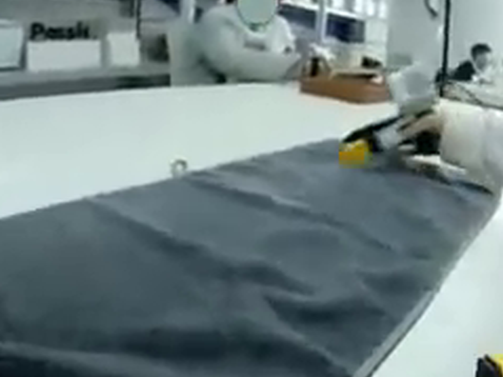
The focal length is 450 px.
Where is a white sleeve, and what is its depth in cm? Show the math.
Pixel: (226, 51)
Edges: (197, 28), (284, 79)
Size in the image = √((284 − 197)² + (79 − 28)²) = 101 px
Actual size ≈ 42.3 cm
Distance from the camera = focal length × actual size / size in the image = 450 × 42.3 / 101 = 188.5 cm
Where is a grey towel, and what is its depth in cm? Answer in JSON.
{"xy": [154, 338], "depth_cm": 25.1}
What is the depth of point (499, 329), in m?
0.262
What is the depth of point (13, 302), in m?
0.267
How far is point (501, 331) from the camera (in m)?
0.259
